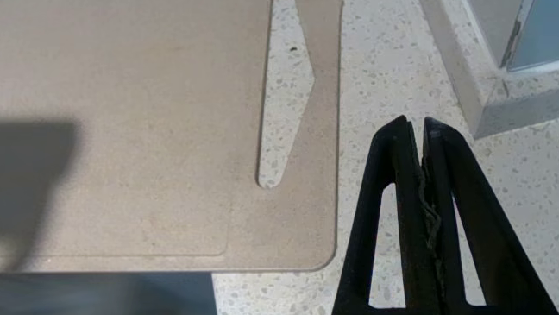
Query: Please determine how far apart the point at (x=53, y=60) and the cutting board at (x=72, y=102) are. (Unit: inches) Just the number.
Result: 1.5
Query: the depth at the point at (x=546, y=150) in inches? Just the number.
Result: 12.8
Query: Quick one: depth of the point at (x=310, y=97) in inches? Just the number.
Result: 14.4
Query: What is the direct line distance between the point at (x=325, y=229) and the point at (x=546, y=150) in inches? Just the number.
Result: 5.7
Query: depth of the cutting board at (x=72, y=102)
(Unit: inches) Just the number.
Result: 15.1
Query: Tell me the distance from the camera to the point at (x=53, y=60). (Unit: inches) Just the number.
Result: 15.8
